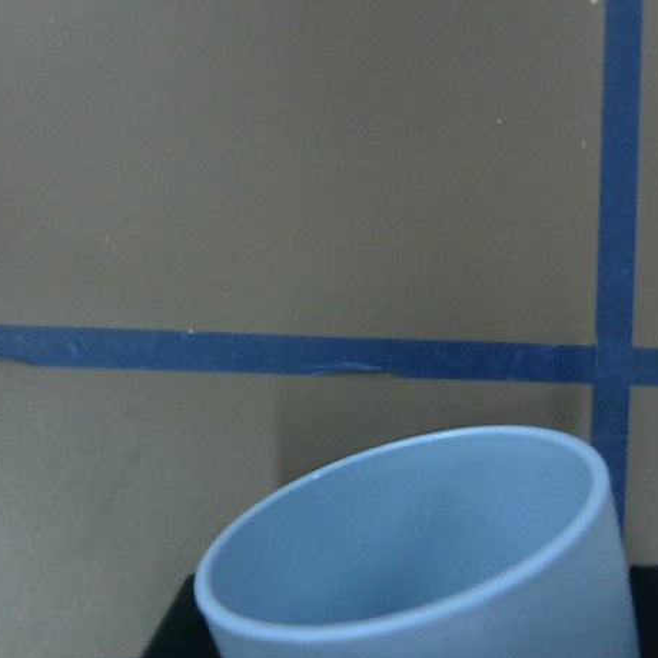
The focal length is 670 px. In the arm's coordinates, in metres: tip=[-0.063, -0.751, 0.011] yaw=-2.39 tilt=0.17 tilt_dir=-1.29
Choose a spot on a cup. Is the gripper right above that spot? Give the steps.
Cup: pixel (444, 558)
Spot straight below the gripper: (420, 582)
Offset right in the image ≈ 0.004 m
Offset up in the image ≈ 0.007 m
Image right, in the arm's axes = (cos(yaw), sin(yaw)) = (cos(-2.39), sin(-2.39)) = (-0.731, -0.683)
Image up, in the arm's axes = (-sin(yaw), cos(yaw)) = (0.683, -0.731)
Move = offset right · image right + offset up · image up = 0.004 · (-0.731, -0.683) + 0.007 · (0.683, -0.731) = (0.002, -0.008) m
Goal = tip + move = (-0.063, -0.751) + (0.002, -0.008) = (-0.061, -0.759) m
Distance to move = √(0.002² + (-0.008)²) = 0.008 m
Lined up (within 0.02 m)? 0.008 < 0.02, so yes
